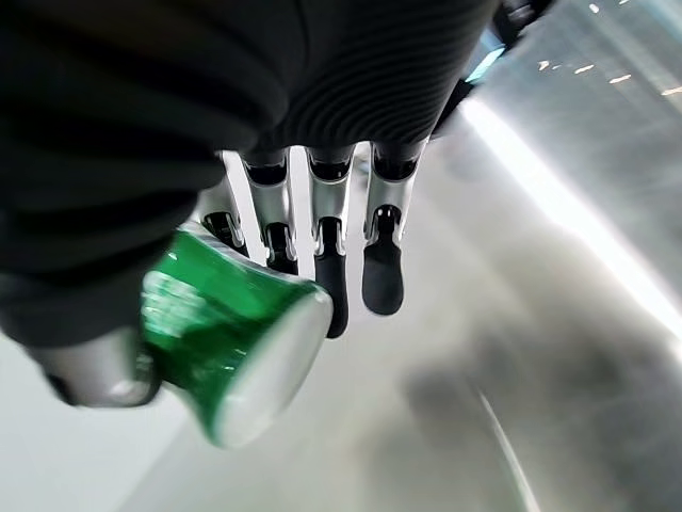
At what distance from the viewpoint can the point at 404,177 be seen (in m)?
0.108

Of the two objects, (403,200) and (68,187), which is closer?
(68,187)

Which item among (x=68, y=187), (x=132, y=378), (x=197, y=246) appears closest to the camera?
(x=68, y=187)

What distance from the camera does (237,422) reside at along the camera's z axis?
91 mm

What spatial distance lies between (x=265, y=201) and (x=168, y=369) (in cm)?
9.2

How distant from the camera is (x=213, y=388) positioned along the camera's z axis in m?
0.082

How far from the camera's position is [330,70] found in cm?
6.5

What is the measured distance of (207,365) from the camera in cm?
8.4

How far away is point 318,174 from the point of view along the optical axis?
13.2 centimetres

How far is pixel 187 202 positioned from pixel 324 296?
52 millimetres

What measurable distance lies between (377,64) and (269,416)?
9.8 centimetres

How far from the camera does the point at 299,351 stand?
0.101 metres

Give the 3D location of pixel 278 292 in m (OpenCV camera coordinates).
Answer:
(-0.013, 0.006, 0.094)

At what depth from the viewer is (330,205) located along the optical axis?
5.82 inches

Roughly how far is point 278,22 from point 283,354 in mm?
75

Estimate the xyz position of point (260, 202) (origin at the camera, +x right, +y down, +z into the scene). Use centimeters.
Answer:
(-3.0, -3.3, 15.7)

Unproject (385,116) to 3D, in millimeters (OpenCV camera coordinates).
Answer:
(13, -34, 73)

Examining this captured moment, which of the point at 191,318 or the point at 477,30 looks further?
the point at 191,318

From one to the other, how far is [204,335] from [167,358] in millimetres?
10

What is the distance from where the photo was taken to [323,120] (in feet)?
0.255

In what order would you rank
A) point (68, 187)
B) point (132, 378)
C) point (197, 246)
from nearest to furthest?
point (68, 187), point (132, 378), point (197, 246)

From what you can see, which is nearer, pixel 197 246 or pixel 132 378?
pixel 132 378

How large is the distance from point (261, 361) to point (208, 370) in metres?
0.013
